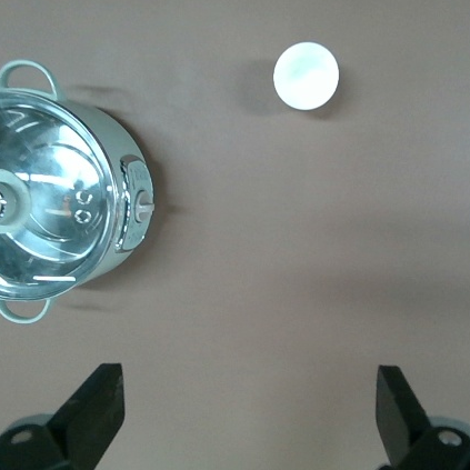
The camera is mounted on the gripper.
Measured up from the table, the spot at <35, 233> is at 0.048 metres.
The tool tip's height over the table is 0.459 metres.
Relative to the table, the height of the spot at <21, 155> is 0.070 metres.
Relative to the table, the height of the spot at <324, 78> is 0.080 metres.
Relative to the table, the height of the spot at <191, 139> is 0.000 metres.
